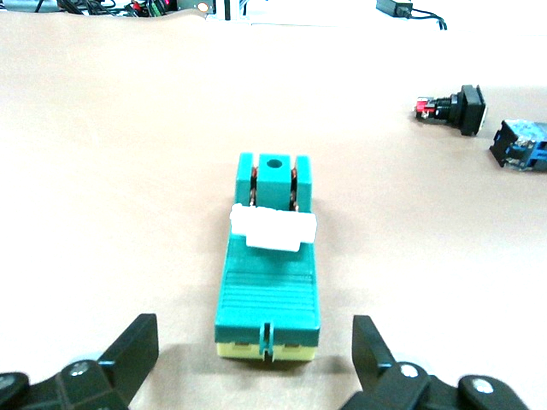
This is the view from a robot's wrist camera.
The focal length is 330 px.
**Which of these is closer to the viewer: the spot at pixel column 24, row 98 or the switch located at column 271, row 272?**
The switch located at column 271, row 272.

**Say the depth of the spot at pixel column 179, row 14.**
About 63.8 centimeters.

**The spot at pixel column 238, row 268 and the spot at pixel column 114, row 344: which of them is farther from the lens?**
The spot at pixel column 238, row 268.

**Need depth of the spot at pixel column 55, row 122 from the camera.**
About 30.7 centimeters.

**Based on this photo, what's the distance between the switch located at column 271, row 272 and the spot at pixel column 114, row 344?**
About 6.9 centimeters.

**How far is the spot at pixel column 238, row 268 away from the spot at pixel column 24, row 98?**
About 33.7 centimeters.

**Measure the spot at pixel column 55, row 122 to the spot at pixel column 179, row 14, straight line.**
About 44.6 centimeters.

